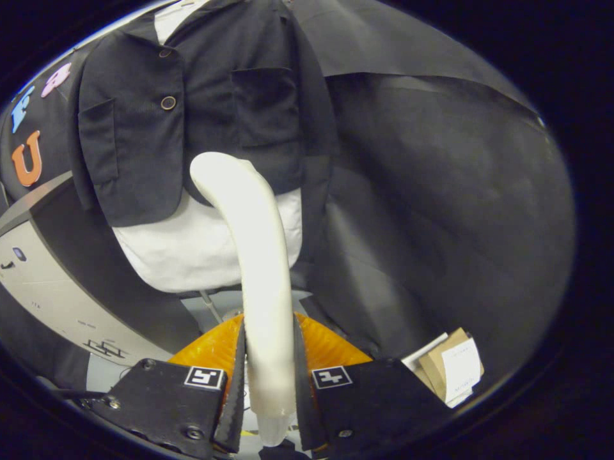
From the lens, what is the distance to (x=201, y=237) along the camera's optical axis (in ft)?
0.938

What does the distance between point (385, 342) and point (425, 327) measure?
26.1 cm

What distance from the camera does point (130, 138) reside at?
17.5cm

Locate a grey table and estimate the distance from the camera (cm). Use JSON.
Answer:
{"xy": [200, 314], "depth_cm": 95.1}

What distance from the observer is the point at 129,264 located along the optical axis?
16.41 inches

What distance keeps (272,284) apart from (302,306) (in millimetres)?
1173

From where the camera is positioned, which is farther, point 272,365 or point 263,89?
point 263,89

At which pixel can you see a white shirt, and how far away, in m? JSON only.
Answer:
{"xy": [185, 249], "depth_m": 0.287}

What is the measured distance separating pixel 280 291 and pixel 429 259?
54.9 cm

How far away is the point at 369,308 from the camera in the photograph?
830 mm

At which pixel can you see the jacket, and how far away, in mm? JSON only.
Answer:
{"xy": [191, 108], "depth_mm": 194}

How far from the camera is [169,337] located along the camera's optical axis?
52.9 centimetres

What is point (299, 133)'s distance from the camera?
0.292m

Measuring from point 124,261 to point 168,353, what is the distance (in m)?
0.415

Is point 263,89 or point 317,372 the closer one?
point 317,372

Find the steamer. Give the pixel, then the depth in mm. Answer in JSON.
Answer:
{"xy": [263, 268], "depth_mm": 111}

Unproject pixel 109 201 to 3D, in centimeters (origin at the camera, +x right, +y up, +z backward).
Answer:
(-29.1, 5.3, -19.6)

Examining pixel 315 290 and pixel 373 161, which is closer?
pixel 373 161

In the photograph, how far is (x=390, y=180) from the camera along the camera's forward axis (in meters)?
0.522

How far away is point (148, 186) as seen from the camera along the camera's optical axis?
0.218 m

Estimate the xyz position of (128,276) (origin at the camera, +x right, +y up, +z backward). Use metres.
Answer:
(-0.490, -0.153, -0.399)
